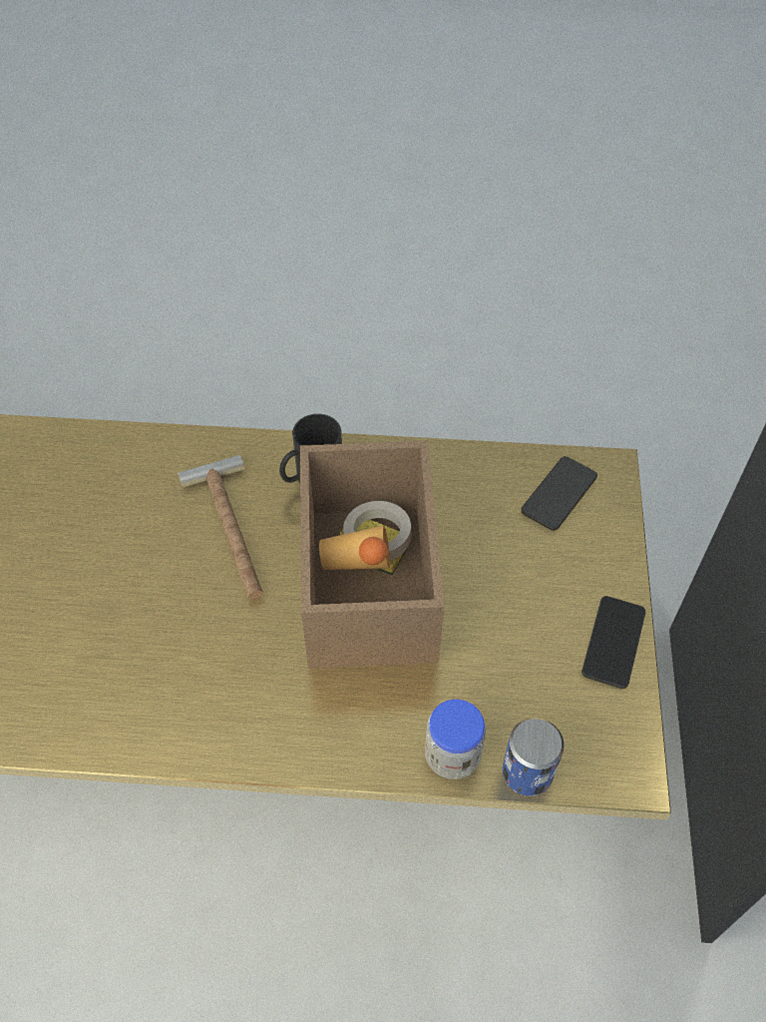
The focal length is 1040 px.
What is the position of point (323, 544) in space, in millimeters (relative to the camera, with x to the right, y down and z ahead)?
(-91, 51, 1591)

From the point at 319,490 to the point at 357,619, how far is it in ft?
0.991

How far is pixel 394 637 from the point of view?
1515mm

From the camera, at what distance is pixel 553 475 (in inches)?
70.39

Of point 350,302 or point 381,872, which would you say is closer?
point 381,872

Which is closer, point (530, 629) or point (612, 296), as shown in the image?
point (530, 629)

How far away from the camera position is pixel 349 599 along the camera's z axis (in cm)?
165.0

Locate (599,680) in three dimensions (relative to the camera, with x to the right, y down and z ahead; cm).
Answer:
(32.8, 25.5, 156.5)

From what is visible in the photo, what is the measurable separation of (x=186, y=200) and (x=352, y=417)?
1.040 metres

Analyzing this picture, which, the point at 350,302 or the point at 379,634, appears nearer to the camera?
the point at 379,634

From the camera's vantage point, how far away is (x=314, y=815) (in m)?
2.112

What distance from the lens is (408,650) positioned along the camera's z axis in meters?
1.550

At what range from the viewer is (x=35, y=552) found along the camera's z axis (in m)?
1.704

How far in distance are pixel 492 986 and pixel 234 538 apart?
97.9cm

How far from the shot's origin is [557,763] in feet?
4.554

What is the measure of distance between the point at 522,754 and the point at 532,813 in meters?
0.792

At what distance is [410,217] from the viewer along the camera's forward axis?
10.491 feet

